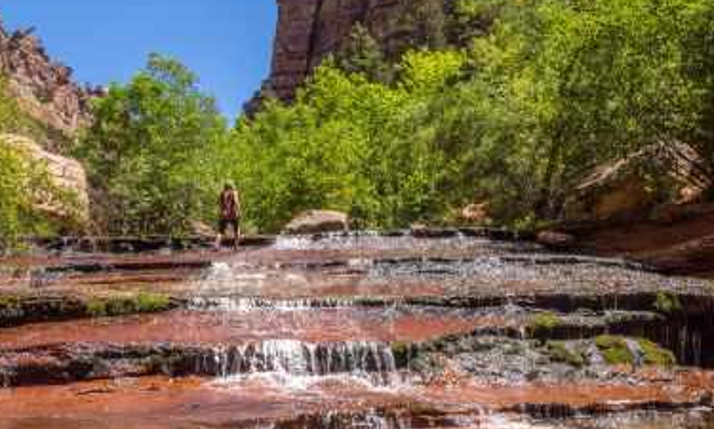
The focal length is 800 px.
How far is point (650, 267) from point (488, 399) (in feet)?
32.6

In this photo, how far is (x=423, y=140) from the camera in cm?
3244

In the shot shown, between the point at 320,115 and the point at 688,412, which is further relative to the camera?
the point at 320,115

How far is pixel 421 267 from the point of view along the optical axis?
58.4 feet

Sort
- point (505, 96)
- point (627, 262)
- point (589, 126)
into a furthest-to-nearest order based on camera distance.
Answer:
1. point (505, 96)
2. point (589, 126)
3. point (627, 262)

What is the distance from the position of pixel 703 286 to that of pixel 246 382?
893cm

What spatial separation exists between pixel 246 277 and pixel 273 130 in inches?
1321

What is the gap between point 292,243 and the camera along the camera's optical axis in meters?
23.4

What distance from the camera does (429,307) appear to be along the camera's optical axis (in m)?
13.4

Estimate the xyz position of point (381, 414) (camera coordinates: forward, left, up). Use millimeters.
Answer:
(8844, -276, -2181)

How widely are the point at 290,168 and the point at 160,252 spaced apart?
689 inches

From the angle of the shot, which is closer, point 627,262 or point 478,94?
point 627,262

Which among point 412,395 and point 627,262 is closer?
point 412,395

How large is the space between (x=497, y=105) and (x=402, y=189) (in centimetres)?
859

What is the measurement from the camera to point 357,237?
78.3ft

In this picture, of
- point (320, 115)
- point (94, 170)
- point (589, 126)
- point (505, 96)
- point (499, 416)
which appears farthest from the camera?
point (320, 115)

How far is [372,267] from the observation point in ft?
58.1

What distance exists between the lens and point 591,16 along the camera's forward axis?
23038 millimetres

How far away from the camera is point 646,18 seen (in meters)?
21.9

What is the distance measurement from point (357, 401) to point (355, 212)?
27.9m

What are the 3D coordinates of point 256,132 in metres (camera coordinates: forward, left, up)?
(52.44, 6.55, 5.35)

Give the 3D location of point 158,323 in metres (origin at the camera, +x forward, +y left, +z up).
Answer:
(12.49, 3.03, -1.66)

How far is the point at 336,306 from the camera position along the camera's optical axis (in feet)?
43.3
